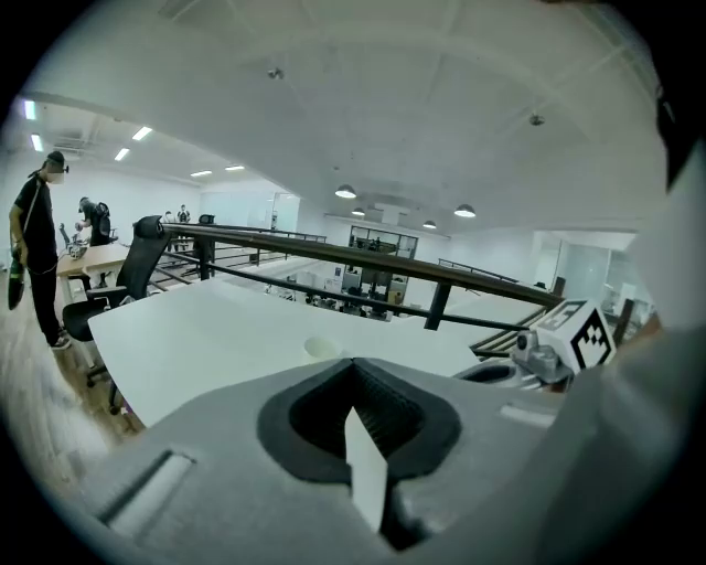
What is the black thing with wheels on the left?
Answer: An office chair
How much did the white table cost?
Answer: Can't tell from the photo
Which is more close to camera, pixel x=279, y=168 or the cup at pixel x=321, y=348?
Answer: The cup at pixel x=321, y=348
I want to know how far pixel x=398, y=259 is from the camera. Round it.
Answer: 72 centimetres
what is distance between the cup at pixel x=321, y=348 and pixel x=423, y=155
Round it.
Answer: 476 centimetres
Camera-wise, pixel x=214, y=356 or pixel x=397, y=155, which is closer?
Answer: Pixel x=214, y=356
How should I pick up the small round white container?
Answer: Grip it gently by its rim or sides and keep it upright in case there's something inside.
